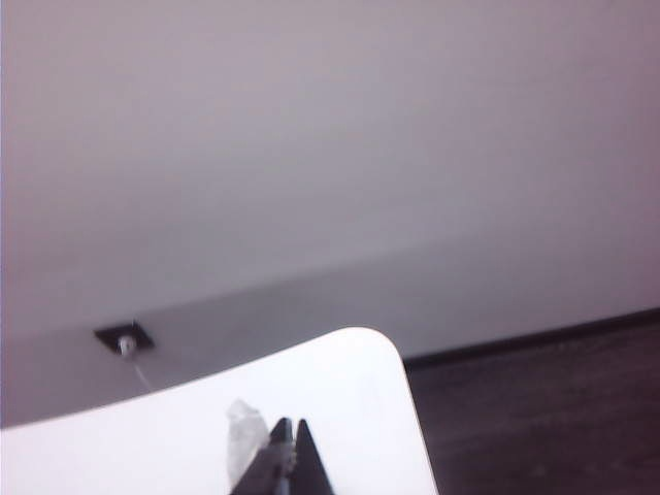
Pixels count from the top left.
Looking at this photo, is pixel x=489, y=353 or pixel x=17, y=251 farther from where the picture was taken? Reply in plain English. Comparing pixel x=17, y=251 and pixel x=489, y=353, the more distant object is pixel x=489, y=353.
Looking at this photo, is pixel x=46, y=363 or pixel x=634, y=182 farther from where the picture was taken? Reply in plain English. Comparing pixel x=634, y=182 and pixel x=46, y=363, the more distant object is pixel x=46, y=363.
Looking at this photo, is pixel x=561, y=33 or pixel x=19, y=406 farther from where the picture was taken? Reply in plain English. Comparing pixel x=19, y=406 and pixel x=561, y=33, the more distant object is pixel x=19, y=406.
Could you estimate how far pixel x=435, y=323 is from the camera? Reply in plain English. The photo places pixel x=435, y=323 at a depth of 1.073 meters.
